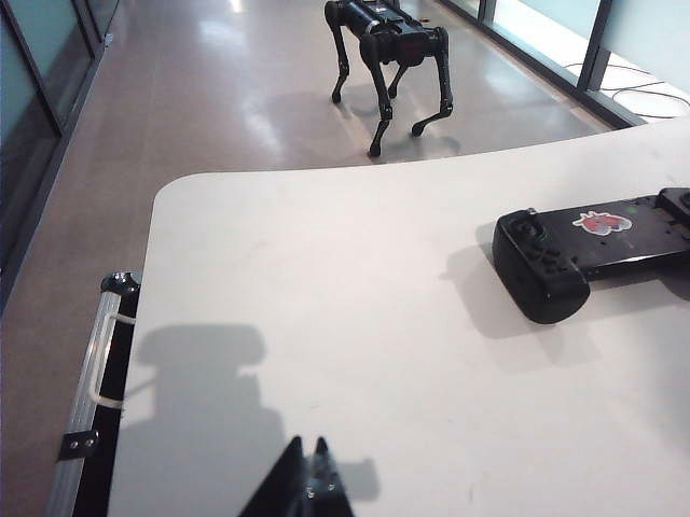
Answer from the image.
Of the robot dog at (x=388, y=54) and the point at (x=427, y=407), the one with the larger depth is the robot dog at (x=388, y=54).
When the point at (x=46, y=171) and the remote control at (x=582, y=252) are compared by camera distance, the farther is the point at (x=46, y=171).
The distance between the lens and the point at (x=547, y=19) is 2.47 m.
